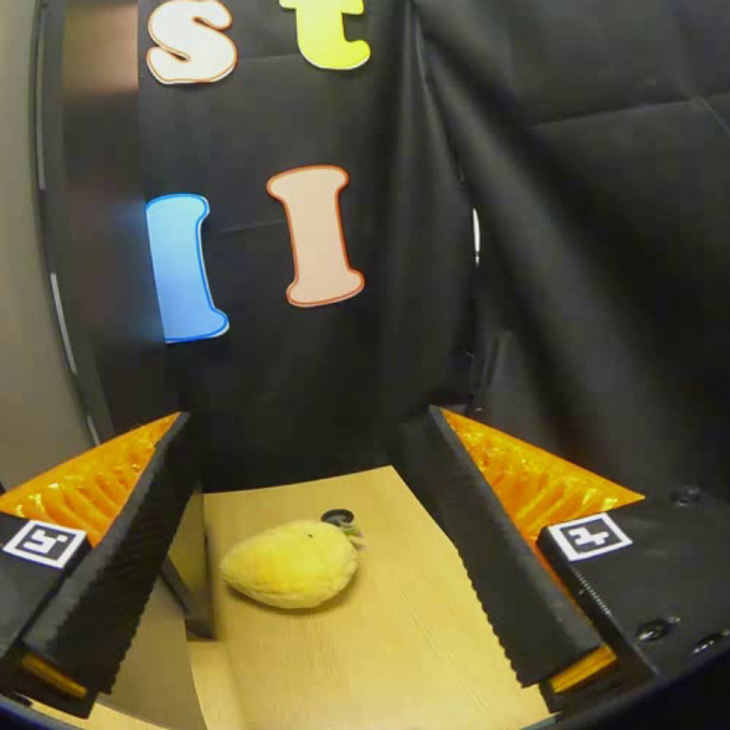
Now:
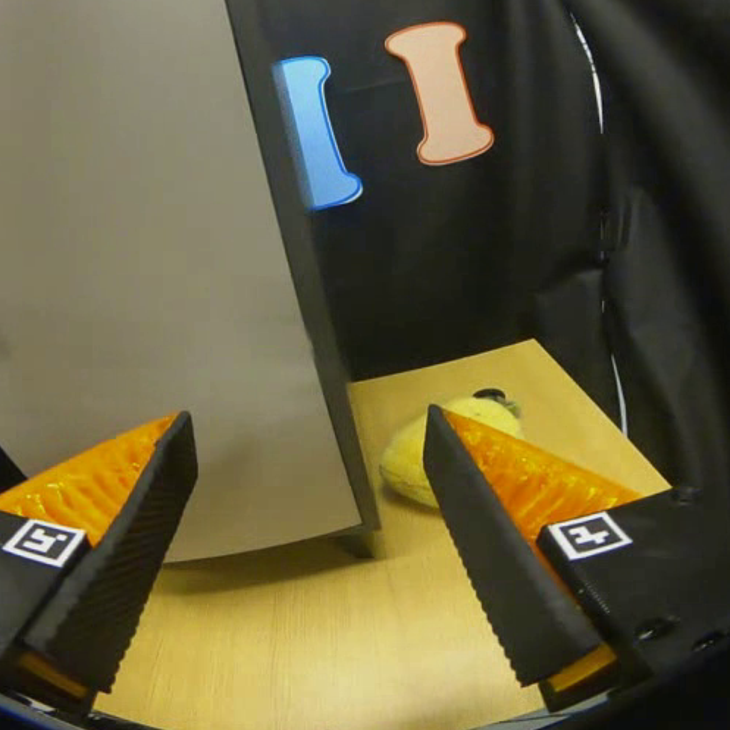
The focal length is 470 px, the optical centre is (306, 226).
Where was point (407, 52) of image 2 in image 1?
[287, 194]
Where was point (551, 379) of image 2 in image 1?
[402, 504]
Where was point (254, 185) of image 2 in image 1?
[58, 373]
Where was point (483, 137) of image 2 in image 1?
[353, 282]
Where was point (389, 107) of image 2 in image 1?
[263, 249]
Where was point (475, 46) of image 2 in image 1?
[355, 191]
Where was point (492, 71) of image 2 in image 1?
[371, 216]
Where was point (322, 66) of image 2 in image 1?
[201, 205]
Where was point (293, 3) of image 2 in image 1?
[183, 136]
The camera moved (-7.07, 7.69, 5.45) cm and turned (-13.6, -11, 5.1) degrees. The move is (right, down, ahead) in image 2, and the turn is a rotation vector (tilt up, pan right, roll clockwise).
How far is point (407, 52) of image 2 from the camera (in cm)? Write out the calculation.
In image 1: (287, 194)
Lens distortion: too large to triangulate
Estimated depth ≈ 81.4 cm
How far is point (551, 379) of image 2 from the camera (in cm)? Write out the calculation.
In image 1: (402, 504)
Lens distortion: too large to triangulate
Estimated depth ≈ 67.1 cm
